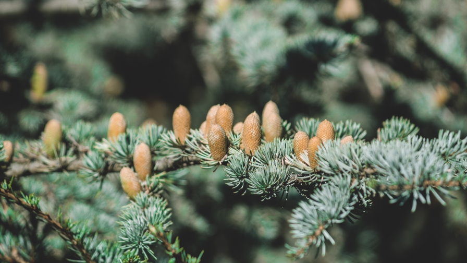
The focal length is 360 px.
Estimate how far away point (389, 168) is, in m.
0.276
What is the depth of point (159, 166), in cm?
38.3
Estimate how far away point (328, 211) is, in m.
0.273
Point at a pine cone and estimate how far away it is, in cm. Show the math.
Location: (251, 133)
Endpoints: (249, 154), (254, 111)
Span in the image = √((254 − 249)² + (154 − 111)²) = 43 px
True span ≈ 4.1 cm
Distance = focal length × true span / span in the image = 360 × 4.1 / 43 = 34.3 cm
